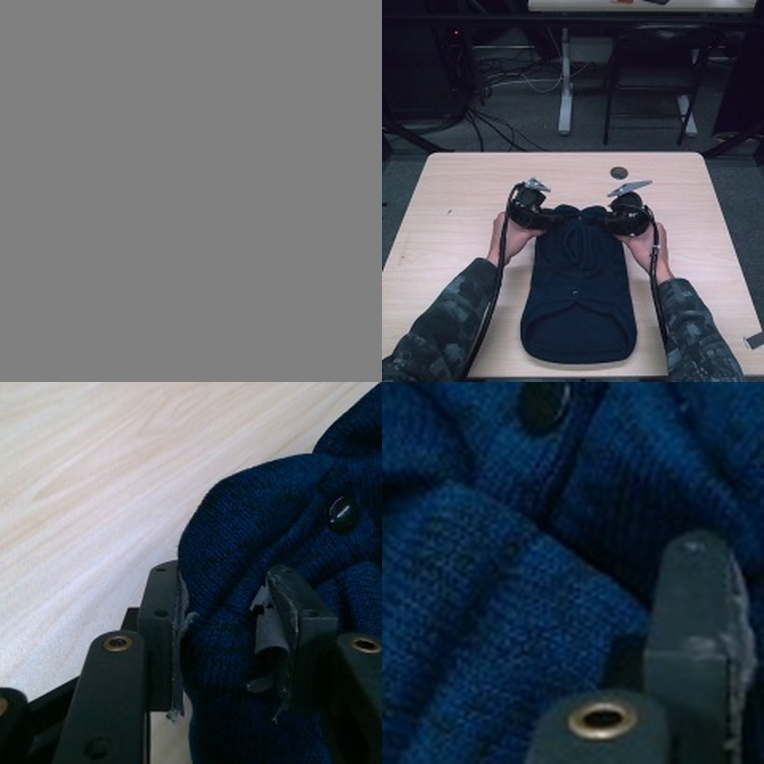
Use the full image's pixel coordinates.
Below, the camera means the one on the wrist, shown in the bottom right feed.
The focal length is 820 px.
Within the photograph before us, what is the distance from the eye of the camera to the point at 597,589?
0.324ft

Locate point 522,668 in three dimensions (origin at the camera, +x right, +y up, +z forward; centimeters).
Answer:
(-0.5, -1.1, 10.0)

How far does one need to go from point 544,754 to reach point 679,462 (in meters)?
0.04

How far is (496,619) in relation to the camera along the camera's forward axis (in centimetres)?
10.3

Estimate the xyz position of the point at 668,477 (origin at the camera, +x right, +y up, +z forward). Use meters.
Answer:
(0.011, 0.011, 0.096)

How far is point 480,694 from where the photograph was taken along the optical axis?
0.10 metres

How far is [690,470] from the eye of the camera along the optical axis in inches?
3.69

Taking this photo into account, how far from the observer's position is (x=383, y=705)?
0.353ft

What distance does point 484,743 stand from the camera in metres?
0.10

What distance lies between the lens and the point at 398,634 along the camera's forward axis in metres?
0.11

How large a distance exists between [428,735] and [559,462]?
0.124ft

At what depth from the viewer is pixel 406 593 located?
109mm

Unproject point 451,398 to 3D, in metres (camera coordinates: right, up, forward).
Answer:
(-0.018, 0.026, 0.128)

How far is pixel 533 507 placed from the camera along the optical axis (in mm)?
113
